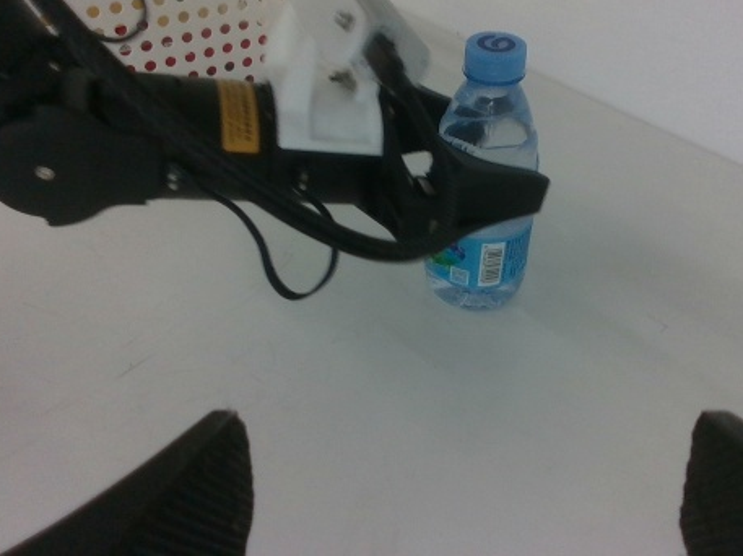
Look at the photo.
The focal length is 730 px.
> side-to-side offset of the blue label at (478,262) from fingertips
1.7 cm right to line up with the blue label at (478,262).
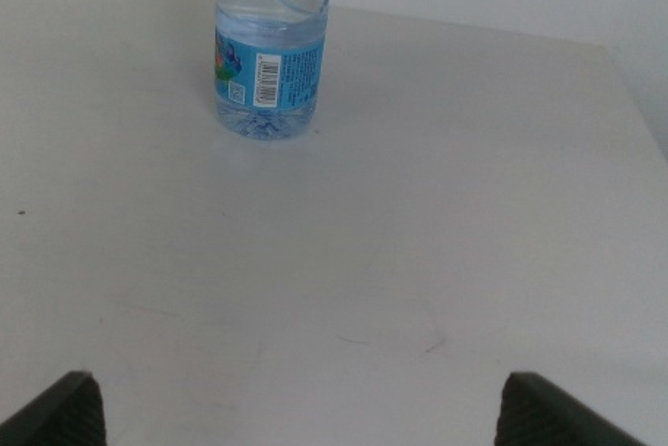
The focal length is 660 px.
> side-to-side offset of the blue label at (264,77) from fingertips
1.1 cm left to line up with the blue label at (264,77).
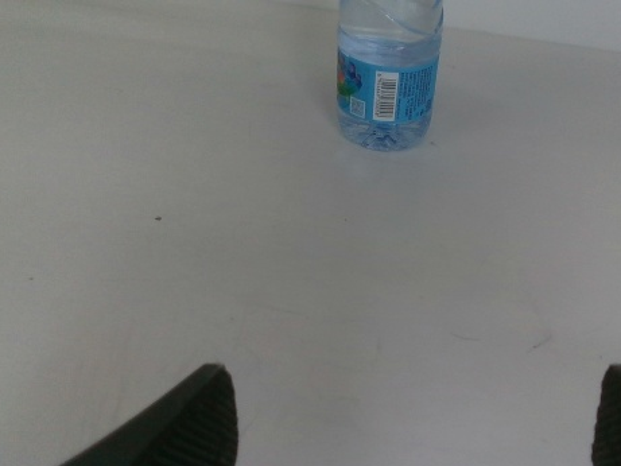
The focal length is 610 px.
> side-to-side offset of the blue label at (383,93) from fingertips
1.1 cm left to line up with the blue label at (383,93).
